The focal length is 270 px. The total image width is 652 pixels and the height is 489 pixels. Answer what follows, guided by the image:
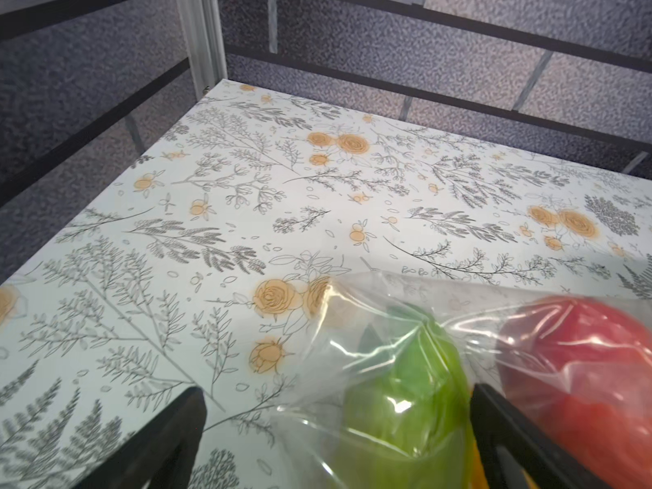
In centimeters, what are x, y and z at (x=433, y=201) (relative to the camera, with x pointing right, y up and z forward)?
(11.3, 4.2, 28.6)

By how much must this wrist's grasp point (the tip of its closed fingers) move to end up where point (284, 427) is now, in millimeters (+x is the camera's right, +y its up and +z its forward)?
(-25, -44, 57)

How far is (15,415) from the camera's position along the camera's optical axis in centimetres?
14.3

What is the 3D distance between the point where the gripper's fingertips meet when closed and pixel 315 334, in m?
0.090

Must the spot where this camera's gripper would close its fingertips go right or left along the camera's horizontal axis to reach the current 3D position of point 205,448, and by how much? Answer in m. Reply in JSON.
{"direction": "left", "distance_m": 0.065}

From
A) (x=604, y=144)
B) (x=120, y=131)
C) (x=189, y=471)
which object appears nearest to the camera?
(x=189, y=471)

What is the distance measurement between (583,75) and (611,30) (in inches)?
1.79

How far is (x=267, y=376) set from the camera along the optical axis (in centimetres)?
16.6

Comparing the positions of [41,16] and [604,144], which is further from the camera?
[604,144]

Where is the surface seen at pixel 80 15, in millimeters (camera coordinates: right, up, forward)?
(-212, 185, 242)

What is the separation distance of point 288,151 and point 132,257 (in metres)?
0.179

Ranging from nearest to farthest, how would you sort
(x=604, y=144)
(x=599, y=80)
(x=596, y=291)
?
(x=596, y=291) < (x=599, y=80) < (x=604, y=144)

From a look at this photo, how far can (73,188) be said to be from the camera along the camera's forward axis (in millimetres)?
269

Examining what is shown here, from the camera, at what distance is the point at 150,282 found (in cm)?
19.5

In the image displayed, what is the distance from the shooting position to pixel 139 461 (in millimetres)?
67

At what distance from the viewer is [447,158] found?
1.112ft

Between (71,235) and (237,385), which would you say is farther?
(71,235)

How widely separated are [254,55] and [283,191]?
0.262 metres

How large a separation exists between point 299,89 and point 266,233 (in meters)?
0.289

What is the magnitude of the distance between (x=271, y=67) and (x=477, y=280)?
39.1 cm

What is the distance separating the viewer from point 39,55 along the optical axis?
8.65 inches

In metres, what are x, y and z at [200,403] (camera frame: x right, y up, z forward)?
(-0.043, -0.051, 0.096)

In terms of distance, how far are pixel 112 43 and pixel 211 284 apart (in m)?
0.261

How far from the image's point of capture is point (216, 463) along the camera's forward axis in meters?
0.140

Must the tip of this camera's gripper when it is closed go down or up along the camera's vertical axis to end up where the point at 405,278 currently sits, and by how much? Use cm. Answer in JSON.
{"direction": "up", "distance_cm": 2.4}

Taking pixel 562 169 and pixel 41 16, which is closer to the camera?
pixel 41 16

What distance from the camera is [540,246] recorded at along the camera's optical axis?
263 mm
